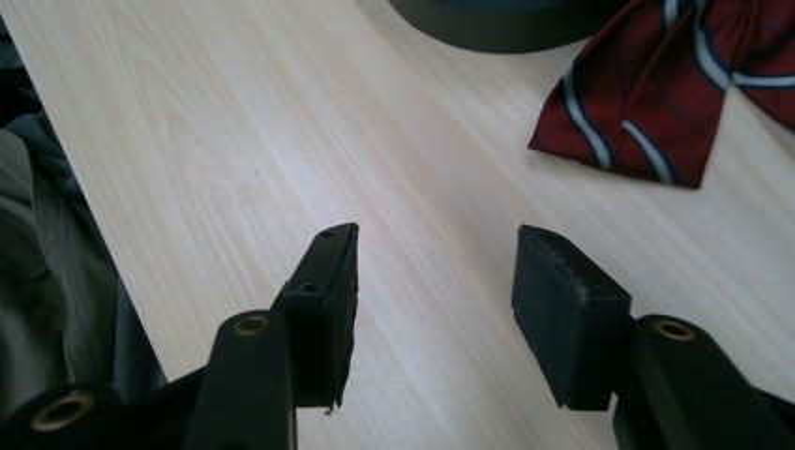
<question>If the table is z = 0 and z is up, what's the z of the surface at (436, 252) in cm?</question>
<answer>0.0</answer>
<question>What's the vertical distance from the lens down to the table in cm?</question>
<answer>17.4</answer>
